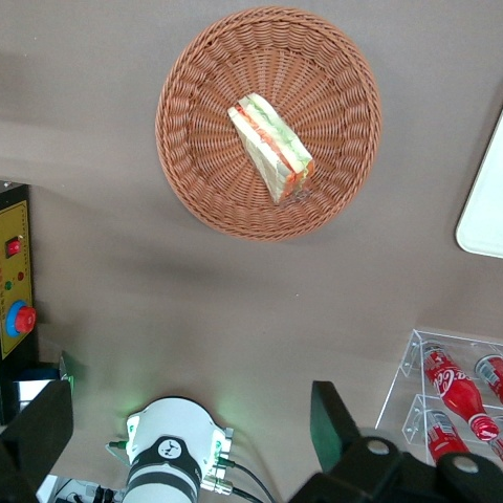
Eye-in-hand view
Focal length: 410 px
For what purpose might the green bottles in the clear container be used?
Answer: The bottles are red, not green; they appear to hold drinks.
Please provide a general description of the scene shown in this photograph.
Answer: The photograph looks down on a grey surface where a round woven container holds a packaged food item. A clear container of red bottles stands at the lower right, and part of a white object is visible at the right edge. Dark gripper parts, a white robotic device with cables, and a yellow control panel appear along the bottom and left.
In the image from the wrist camera, what shift lines the gripper up on the sandwich at column 270, row 147?
Answer: right: 2.7 inches, then up: 5.0 inches
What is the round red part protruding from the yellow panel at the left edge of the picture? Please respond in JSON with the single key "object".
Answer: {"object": "red push button"}
